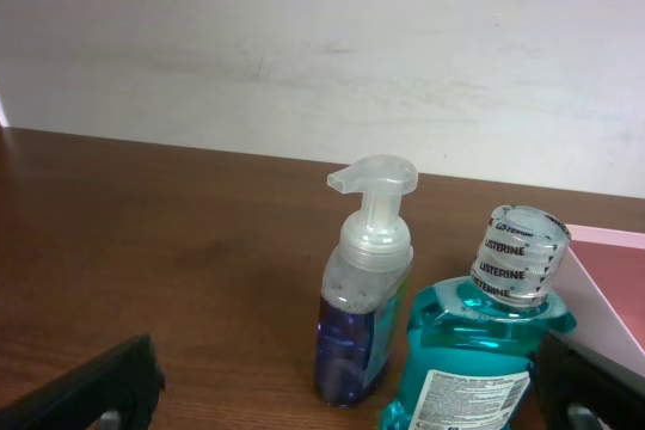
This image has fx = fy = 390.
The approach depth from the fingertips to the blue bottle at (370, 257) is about 11.2 cm.
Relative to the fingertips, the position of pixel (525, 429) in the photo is lower.
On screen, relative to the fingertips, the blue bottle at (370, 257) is higher.
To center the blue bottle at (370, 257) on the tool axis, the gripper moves 1.2 cm right and 4.3 cm down.
